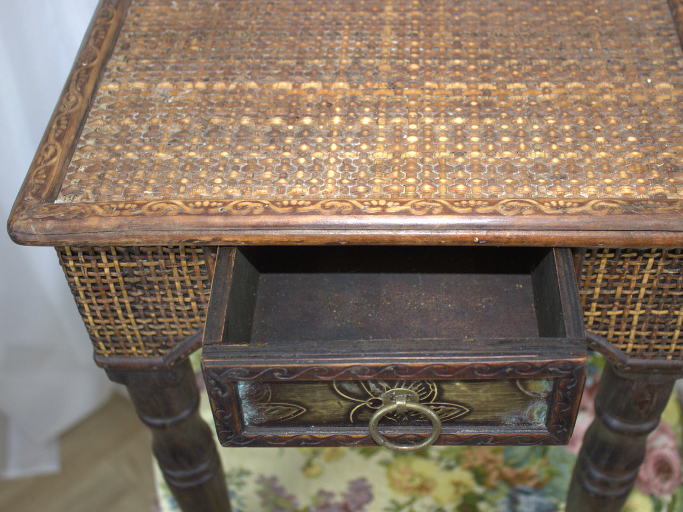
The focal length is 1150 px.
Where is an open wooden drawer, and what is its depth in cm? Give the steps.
Position in the image: (393, 347)
Edges: (205, 344), (584, 347)
Span in pixels = √((584 − 205)² + (347 − 344)²) = 379 px
Physical span ≈ 20.9 cm
Distance = focal length × physical span ÷ span in pixels = 1150 × 20.9 ÷ 379 = 63.4 cm
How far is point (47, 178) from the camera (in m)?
0.64
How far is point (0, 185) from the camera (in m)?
0.87
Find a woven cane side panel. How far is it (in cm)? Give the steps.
Position in the image: (138, 295)
Edges: (69, 285), (206, 305)
Span in pixels = √((206 − 69)² + (305 − 285)²) = 138 px
Physical span ≈ 8.0 cm
Distance = focal length × physical span ÷ span in pixels = 1150 × 8.0 ÷ 138 = 66.7 cm
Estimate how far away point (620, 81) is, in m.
0.69
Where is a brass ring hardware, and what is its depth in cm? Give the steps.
Position in the image: (403, 406)
Edges: (379, 408), (440, 433)
Span in pixels = √((440 − 379)² + (433 − 408)²) = 66 px
Physical span ≈ 3.6 cm
Distance = focal length × physical span ÷ span in pixels = 1150 × 3.6 ÷ 66 = 62.7 cm
